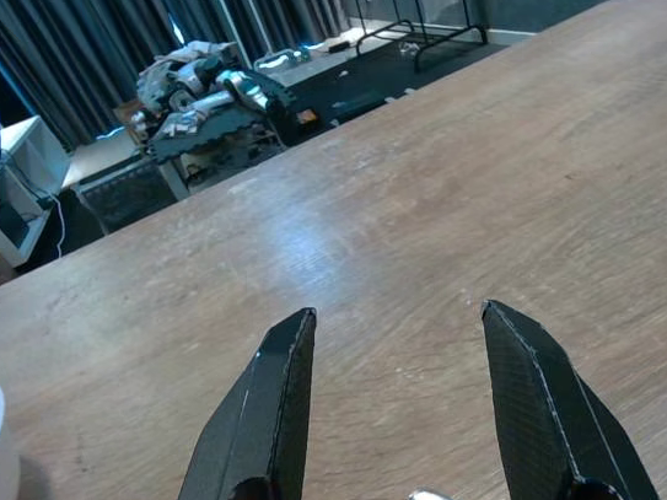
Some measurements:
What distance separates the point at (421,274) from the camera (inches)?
approximately 11.2 inches
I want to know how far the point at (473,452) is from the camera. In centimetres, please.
approximately 18.2 centimetres
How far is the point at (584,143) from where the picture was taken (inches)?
approximately 13.3 inches
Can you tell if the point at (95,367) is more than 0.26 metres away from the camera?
yes
